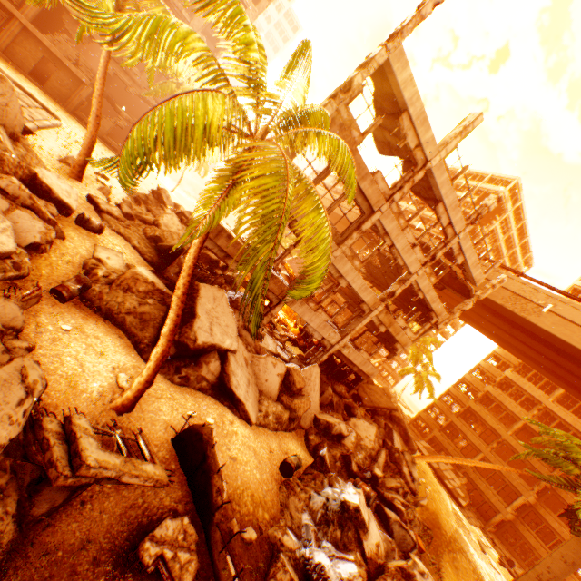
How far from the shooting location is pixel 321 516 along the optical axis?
8.86 m

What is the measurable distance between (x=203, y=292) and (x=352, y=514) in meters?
8.67

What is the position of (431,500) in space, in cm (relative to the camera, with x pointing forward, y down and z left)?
(2312, 1673, -1124)

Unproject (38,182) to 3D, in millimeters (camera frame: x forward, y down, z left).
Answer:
(9766, -3647, 8469)

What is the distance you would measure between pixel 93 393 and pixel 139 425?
4.24 ft

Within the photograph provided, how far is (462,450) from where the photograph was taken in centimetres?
4794

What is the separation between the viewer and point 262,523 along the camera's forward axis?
7.73 meters

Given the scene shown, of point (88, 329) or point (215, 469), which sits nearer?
point (215, 469)

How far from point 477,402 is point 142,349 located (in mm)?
42787

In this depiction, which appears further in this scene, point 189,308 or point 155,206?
point 155,206

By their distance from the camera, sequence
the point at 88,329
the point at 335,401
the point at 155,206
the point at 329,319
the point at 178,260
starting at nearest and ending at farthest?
the point at 88,329 → the point at 178,260 → the point at 329,319 → the point at 335,401 → the point at 155,206

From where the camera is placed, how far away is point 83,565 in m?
4.61

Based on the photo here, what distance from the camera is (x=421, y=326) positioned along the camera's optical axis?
19.5m

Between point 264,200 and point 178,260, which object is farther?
point 178,260

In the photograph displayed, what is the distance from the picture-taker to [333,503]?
912cm

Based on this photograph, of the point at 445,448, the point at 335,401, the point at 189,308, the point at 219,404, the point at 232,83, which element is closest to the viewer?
the point at 219,404

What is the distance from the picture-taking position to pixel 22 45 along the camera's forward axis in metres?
22.3

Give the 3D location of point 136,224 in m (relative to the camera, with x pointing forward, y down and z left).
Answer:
(15.30, -3.47, 8.10)

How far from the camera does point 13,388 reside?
4.53m

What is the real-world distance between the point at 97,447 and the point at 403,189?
14.0m

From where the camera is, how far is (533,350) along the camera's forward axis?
1104 inches

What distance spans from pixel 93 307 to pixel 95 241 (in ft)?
11.3

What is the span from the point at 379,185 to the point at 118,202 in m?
13.5
